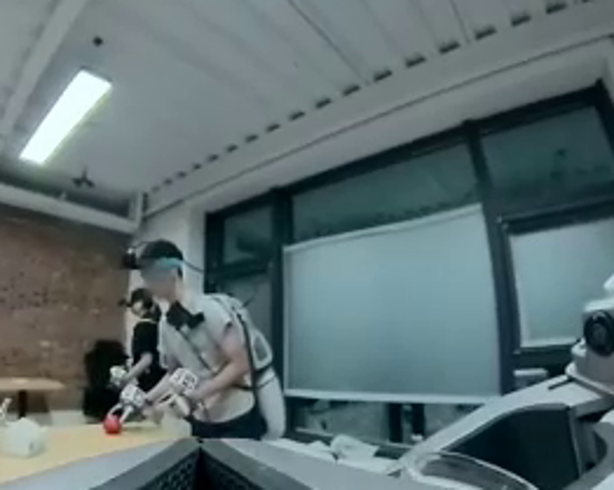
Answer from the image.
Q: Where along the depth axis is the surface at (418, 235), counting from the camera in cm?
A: 255
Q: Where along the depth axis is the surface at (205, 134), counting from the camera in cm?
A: 283
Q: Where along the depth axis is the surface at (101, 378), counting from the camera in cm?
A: 298
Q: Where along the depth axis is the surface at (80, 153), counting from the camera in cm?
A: 277
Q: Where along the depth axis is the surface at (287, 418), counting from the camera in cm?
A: 278
